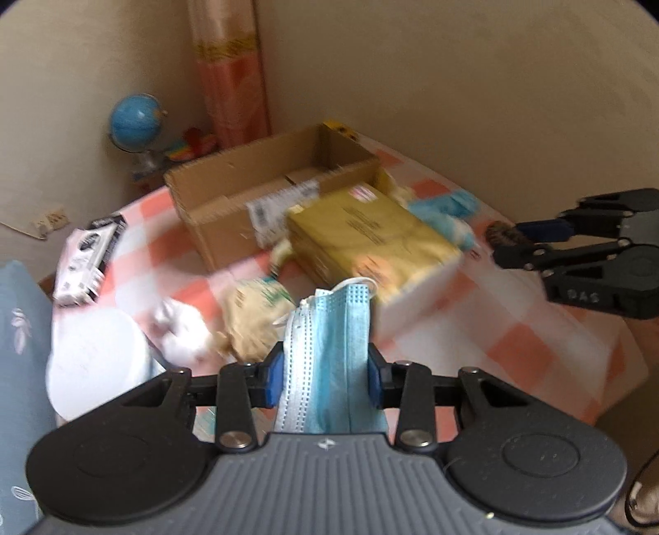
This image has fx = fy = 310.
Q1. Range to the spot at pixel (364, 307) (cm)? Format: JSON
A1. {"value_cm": 14.3}

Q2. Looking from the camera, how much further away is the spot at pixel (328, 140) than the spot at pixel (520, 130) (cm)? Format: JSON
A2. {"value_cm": 12.2}

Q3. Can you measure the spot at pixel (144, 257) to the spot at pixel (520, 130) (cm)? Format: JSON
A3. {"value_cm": 49.0}

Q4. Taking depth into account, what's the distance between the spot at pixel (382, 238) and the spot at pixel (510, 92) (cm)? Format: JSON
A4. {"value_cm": 25.9}

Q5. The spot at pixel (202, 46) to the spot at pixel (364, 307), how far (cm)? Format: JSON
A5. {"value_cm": 90.6}

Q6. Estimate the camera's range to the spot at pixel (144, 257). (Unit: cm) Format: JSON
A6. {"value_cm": 33.7}

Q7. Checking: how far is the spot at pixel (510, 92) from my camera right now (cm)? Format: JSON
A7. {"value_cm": 26.7}

